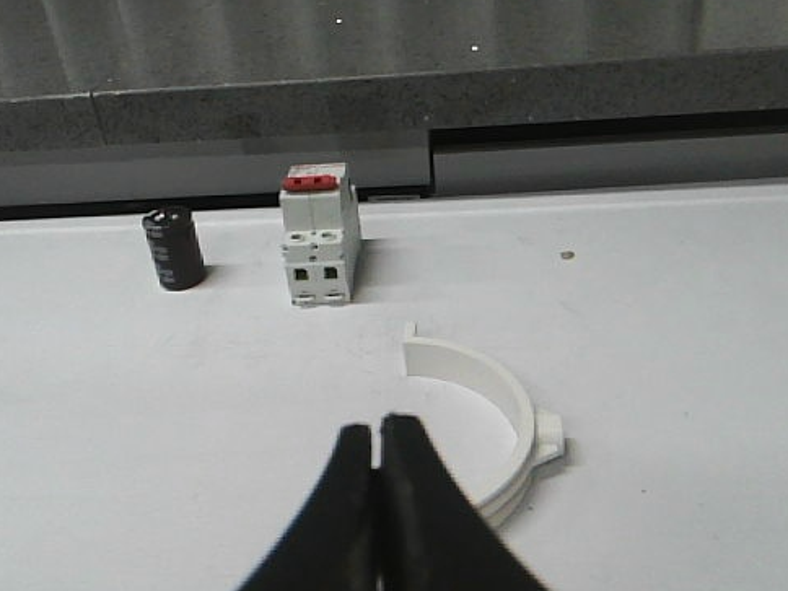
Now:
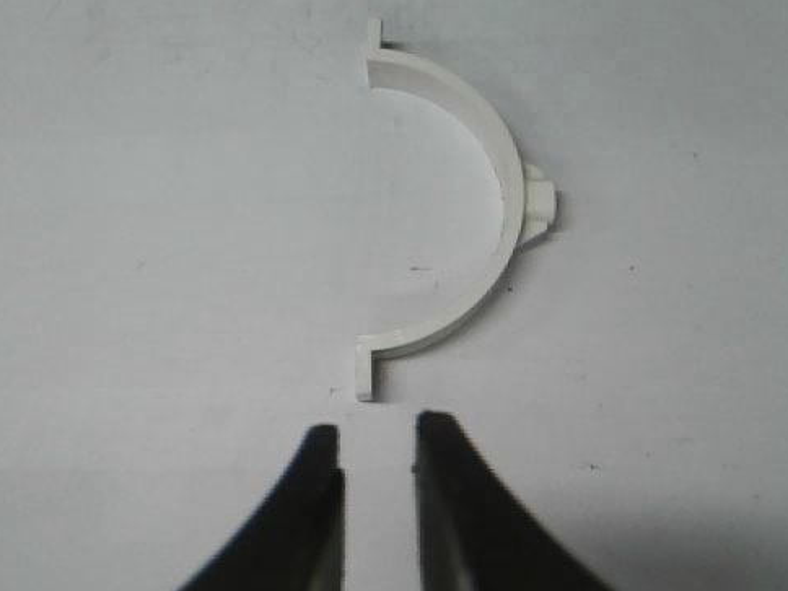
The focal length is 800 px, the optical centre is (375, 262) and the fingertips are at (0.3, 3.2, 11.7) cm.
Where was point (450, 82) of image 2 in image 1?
[470, 353]
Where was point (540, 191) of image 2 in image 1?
[549, 420]
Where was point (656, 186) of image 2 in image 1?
[654, 435]
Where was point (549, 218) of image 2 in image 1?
[558, 444]
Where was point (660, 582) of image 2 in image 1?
out of view
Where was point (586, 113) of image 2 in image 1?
[587, 388]
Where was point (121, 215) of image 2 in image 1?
[191, 458]
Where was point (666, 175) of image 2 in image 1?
[662, 427]
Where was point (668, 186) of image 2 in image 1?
[665, 434]
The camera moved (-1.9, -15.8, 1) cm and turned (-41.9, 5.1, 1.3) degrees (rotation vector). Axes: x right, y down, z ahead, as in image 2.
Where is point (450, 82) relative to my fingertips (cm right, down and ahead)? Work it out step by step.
In image 1: (470, 353)
Lens distortion: small
Corrected for the turn = (470, 353) rotated by (41.9, -5.1, -1.3) degrees = (402, -307)
Disparity in y = -307 − 82 = -389 px
Pixels from centre = -307 − 262 = -569 px
Depth = (focal length × move down − pixels from centre × move ahead) / disparity = (800 × (-15.8) − (-569) × 1) / (-389) = (-12640 − (-569)) / (-389) = -12071 / (-389) = 31.0 cm
Right of the camera = (x − centre x) × depth / focal length = (450 − 375) × 31.0 / 800 = 2.9 cm
Down from the camera = (y − centre y) × depth / focal length = (82 − 262) × 31.0 / 800 = -7.0 cm
Offset = (right, down, depth) − fingertips = (2.9, -7.0, 31.0) − (0.3, 3.2, 11.7) = (2.6, -10.2, 19.3) cm
Between the fingers? no
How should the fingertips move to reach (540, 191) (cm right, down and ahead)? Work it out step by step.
In image 1: (549, 420)
Lens distortion: small
Corrected for the turn = (549, 420) rotated by (41.9, -5.1, -1.3) degrees = (488, -215)
Disparity in y = -215 − 191 = -406 px
Pixels from centre = -215 − 262 = -477 px
Depth = (focal length × move down − pixels from centre × move ahead) / disparity = (800 × (-15.8) − (-477) × 1) / (-406) = (-12640 − (-477)) / (-406) = -12163 / (-406) = 30.0 cm
Right of the camera = (x − centre x) × depth / focal length = (540 − 375) × 30.0 / 800 = 6.2 cm
Down from the camera = (y − centre y) × depth / focal length = (191 − 262) × 30.0 / 800 = -2.7 cm
Offset = (right, down, depth) − fingertips = (6.2, -2.7, 30.0) − (0.3, 3.2, 11.7) = (5.9, -5.9, 18.3) cm
Between the fingers? no
